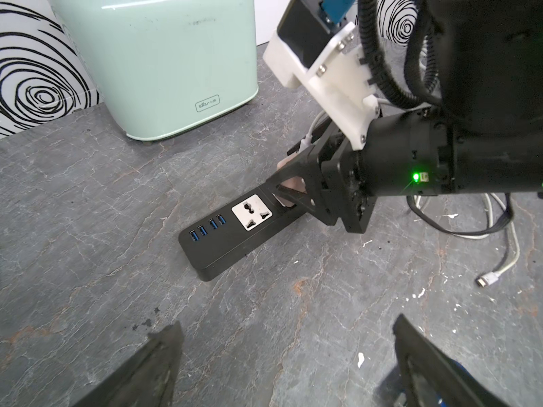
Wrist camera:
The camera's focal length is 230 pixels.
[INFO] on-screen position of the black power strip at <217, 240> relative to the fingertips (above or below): above
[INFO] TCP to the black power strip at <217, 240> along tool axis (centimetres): 13.0
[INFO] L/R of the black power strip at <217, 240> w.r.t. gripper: left
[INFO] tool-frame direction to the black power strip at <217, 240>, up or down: down
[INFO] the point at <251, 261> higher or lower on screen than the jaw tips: higher
